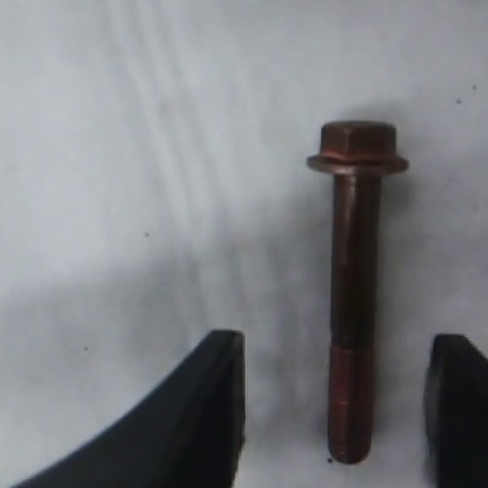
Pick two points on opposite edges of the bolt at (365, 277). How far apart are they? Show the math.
Real size ≈ 6.3 cm
Edge pixels: (354, 120), (375, 405)
Size in the image = √((375 − 354)² + (405 − 120)²) = 286 px
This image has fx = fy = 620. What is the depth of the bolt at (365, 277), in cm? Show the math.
Depth = focal length × real size ÷ size in the image = 620 × 6.3 ÷ 286 = 13.7 cm
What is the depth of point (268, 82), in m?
0.127
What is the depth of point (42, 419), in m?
0.134
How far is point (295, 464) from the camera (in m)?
0.138
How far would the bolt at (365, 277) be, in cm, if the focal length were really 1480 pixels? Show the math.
Depth = focal length × real size ÷ size in the image = 1480 × 6.3 ÷ 286 = 32.6 cm
